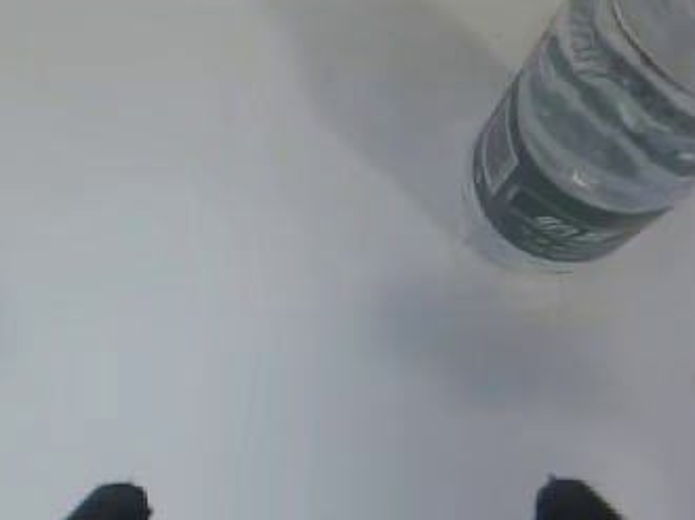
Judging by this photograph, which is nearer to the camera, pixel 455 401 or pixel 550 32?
pixel 550 32

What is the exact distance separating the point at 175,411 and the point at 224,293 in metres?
0.042

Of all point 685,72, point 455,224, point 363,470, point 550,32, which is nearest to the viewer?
point 685,72

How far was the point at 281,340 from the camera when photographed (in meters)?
0.338

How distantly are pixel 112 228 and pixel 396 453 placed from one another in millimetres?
119

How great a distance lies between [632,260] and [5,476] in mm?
219

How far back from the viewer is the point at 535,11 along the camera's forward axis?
0.383 m

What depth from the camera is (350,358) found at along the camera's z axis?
1.114ft

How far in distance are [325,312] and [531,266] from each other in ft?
0.229

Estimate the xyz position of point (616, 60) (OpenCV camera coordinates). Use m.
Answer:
(0.061, -0.046, 0.240)

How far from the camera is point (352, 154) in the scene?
1.178 ft

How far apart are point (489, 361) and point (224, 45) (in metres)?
0.143

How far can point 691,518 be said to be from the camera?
0.340 meters

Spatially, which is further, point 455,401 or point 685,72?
point 455,401

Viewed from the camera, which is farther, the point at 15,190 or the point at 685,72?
the point at 15,190

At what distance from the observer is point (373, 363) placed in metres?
0.340

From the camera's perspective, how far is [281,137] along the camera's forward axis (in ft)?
1.172

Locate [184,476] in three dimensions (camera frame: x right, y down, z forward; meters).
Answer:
(-0.051, 0.068, 0.322)

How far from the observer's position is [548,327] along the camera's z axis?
35.1 cm

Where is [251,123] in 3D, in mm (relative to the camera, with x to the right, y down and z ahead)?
(-33, -47, 357)

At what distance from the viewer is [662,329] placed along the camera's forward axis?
0.357 m

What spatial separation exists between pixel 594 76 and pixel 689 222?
139 mm

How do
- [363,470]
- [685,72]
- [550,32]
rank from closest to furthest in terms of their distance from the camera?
[685,72]
[550,32]
[363,470]
